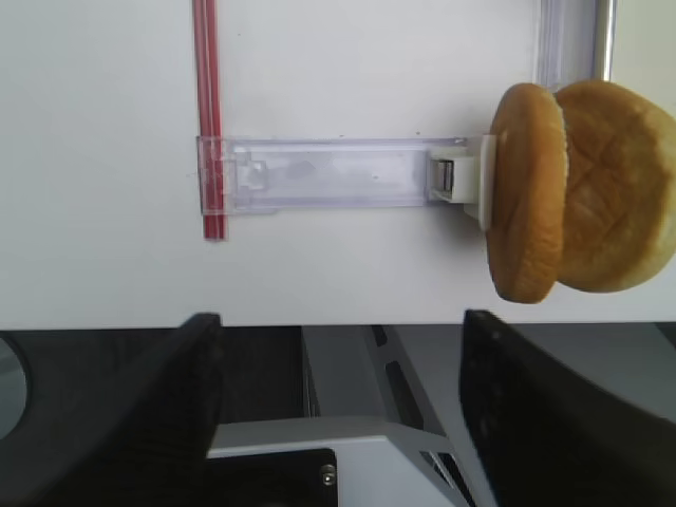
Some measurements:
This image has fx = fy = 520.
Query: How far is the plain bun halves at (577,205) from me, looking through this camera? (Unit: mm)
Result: 222 millimeters
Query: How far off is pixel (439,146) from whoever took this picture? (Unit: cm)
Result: 26.2 centimeters
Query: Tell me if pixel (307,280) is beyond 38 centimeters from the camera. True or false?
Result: false
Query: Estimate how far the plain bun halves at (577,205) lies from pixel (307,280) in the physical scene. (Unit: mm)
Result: 134 millimeters
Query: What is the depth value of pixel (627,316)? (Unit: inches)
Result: 11.3 inches
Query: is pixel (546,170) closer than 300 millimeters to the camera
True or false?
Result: true
